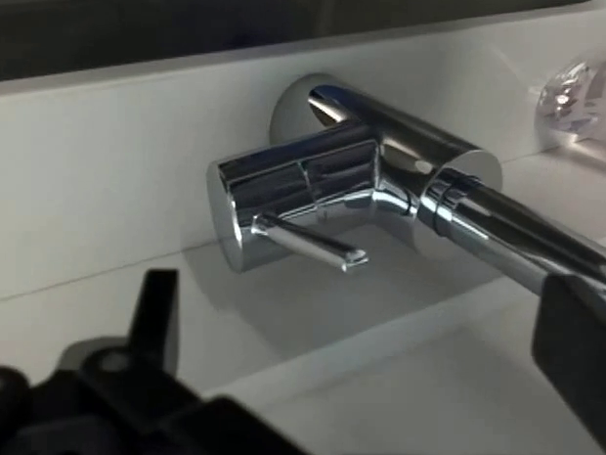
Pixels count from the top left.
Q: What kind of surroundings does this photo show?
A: It shows a white ledge and wall around a sink or basin area.
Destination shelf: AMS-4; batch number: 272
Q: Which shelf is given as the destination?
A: AMS-4
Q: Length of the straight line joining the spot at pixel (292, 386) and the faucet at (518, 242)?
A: Between the spot at pixel (292, 386) and the faucet at (518, 242), the distance is 11.3 cm.
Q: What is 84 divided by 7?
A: 12
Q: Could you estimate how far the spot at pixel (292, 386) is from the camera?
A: The depth of the spot at pixel (292, 386) is 31.8 cm.
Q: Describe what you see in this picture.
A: A shiny tap with a thin handle is mounted against a white surface, with dark gripper parts at the edges and a clear, faceted object at the right.
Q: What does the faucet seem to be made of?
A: Polished, chrome-like metal
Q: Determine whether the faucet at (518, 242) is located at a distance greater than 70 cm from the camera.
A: nope
